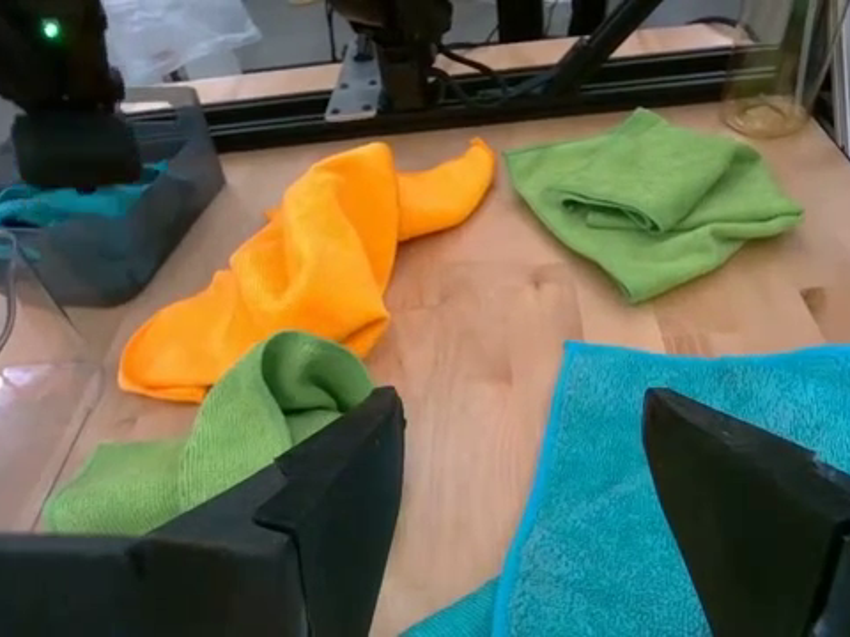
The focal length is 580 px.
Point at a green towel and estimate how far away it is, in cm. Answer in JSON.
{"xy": [652, 195], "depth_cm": 40.2}
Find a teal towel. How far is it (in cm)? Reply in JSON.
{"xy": [27, 206], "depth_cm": 39.5}
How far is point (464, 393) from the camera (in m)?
0.34
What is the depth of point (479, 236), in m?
0.44
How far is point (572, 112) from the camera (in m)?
0.54
